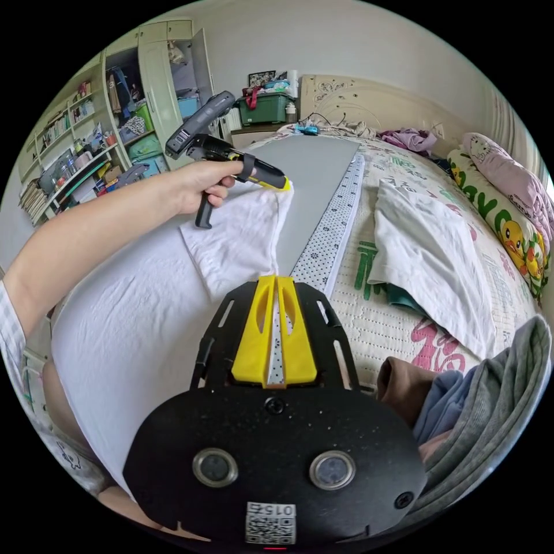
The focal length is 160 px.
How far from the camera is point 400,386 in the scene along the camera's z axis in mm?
92

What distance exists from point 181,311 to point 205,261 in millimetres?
76

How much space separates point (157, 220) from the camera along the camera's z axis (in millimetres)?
166

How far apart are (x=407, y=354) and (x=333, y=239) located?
0.597ft

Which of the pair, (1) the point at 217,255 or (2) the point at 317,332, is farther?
(1) the point at 217,255

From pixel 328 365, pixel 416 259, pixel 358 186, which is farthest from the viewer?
pixel 358 186

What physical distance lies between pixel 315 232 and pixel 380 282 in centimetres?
12.0

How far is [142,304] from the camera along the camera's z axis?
7.06 inches

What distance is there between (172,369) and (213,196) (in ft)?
0.76

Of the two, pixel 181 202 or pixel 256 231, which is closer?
pixel 181 202

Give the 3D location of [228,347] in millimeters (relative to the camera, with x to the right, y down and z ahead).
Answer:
(-22, 30, 68)

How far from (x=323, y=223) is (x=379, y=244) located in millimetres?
97

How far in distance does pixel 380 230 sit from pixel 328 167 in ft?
1.03

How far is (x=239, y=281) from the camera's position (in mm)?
189

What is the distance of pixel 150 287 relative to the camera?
0.637 ft

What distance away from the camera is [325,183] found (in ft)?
1.07

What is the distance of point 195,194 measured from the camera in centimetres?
19.2

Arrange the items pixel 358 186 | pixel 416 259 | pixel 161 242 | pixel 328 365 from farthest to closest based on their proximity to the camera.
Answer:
pixel 358 186 → pixel 161 242 → pixel 416 259 → pixel 328 365

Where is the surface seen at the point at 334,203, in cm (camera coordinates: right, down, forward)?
(11.0, -14.7, 28.1)

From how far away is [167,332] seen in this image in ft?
0.52

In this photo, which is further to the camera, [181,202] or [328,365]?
[181,202]

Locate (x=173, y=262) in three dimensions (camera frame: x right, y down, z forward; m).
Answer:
(-0.156, -0.027, 0.216)

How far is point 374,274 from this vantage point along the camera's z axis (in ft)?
0.57
